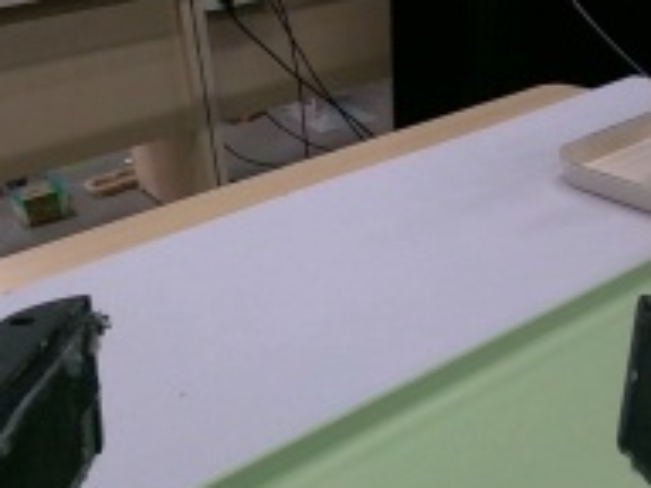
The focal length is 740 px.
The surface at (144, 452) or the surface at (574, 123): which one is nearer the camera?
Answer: surface at (144, 452)
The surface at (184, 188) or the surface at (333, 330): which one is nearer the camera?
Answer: surface at (333, 330)
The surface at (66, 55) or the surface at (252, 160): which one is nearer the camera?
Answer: surface at (66, 55)
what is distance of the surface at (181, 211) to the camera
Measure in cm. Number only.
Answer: 57.4
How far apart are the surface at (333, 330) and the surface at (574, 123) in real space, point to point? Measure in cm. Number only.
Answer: 35.3
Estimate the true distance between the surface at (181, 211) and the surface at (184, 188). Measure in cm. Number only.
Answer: 151.7
